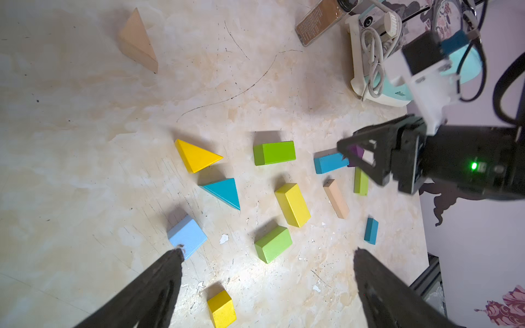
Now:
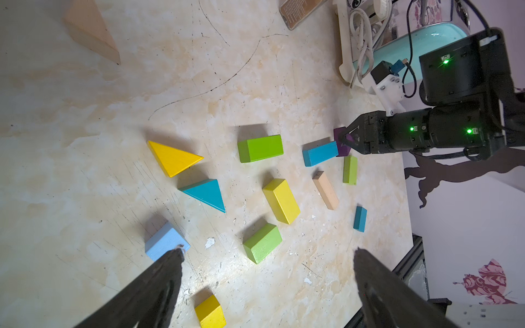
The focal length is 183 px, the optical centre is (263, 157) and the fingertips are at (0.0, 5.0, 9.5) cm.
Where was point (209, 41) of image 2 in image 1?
[231, 55]
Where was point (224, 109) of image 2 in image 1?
[242, 116]
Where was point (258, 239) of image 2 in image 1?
[269, 239]
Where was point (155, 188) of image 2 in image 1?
[178, 183]
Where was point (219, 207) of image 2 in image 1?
[235, 204]
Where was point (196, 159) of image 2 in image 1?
[216, 159]
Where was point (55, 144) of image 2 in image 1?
[100, 138]
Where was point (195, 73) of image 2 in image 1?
[219, 82]
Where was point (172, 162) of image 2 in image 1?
[195, 159]
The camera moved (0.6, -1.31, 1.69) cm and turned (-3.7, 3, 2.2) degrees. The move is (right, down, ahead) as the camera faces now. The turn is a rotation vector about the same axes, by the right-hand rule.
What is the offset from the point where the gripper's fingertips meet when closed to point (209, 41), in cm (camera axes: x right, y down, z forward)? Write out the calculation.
Same point in image 1: (231, 55)
Lens distortion: small
Without the rotation = (231, 55) rotated by (3.7, -3, -2.2) degrees = (215, 39)
Shift in x = 215 - 209 = 6 px, too small to triangulate
Estimated depth: about 25.5 cm
Right of the camera: about -7.6 cm
Down from the camera: about -15.1 cm
Offset = (right, down, depth) - fingertips = (-7.6, -15.1, 25.5) - (0.0, 5.0, 9.5) = (-7.6, -20.1, 16.0) cm
Between the fingers? no
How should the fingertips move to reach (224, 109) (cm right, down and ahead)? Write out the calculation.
Same point in image 1: (242, 116)
Lens distortion: small
Without the rotation = (242, 116) rotated by (3.7, -3, -2.2) degrees = (230, 104)
Shift in x = 230 - 224 = 6 px, too small to triangulate
Estimated depth: about 26.1 cm
Right of the camera: about -5.7 cm
Down from the camera: about -6.4 cm
Offset = (right, down, depth) - fingertips = (-5.7, -6.4, 26.1) - (0.0, 5.0, 9.5) = (-5.7, -11.4, 16.6) cm
Between the fingers? no
